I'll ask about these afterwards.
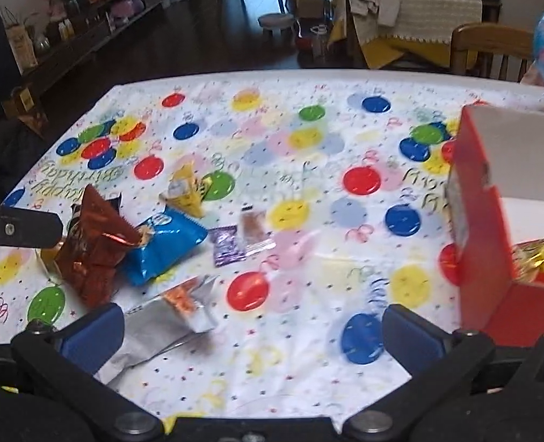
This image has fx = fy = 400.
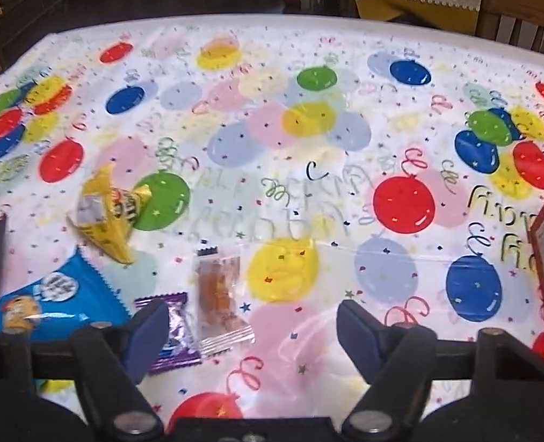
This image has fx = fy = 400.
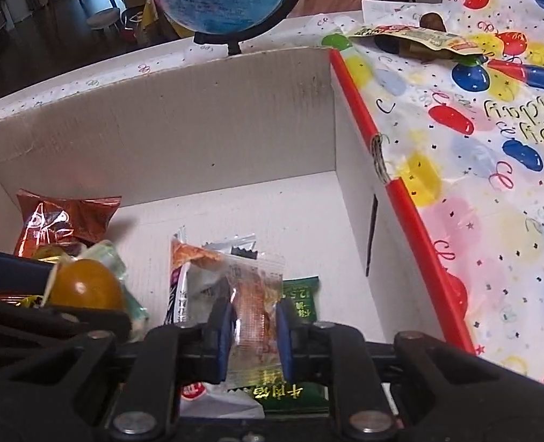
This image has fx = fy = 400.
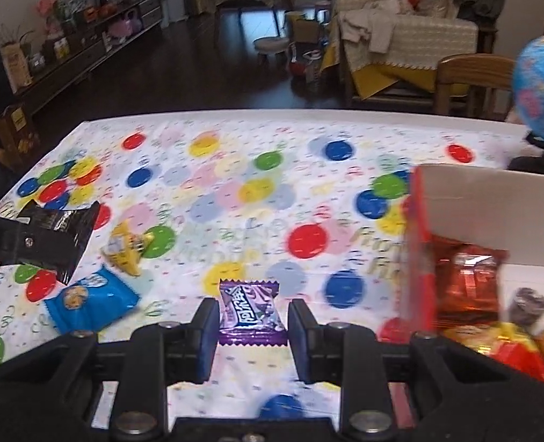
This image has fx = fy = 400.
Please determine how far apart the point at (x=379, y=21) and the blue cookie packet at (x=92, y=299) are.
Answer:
1848 mm.
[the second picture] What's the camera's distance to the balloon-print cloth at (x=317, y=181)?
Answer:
271 mm.
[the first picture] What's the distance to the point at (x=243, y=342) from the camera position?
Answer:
311 mm.
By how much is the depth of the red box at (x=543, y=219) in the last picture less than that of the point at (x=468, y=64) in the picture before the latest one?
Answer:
59 mm.
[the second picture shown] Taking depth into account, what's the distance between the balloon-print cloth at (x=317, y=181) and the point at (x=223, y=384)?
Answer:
148 mm.
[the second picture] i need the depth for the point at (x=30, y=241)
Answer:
242 mm.
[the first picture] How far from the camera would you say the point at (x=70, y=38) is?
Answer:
2538 mm.
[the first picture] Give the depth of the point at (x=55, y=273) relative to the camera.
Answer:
377 mm.
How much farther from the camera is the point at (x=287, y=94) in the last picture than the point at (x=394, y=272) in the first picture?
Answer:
2080 mm.
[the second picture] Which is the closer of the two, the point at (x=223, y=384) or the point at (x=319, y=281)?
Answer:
The point at (x=223, y=384).
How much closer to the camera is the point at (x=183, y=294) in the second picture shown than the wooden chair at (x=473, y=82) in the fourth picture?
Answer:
593 mm.
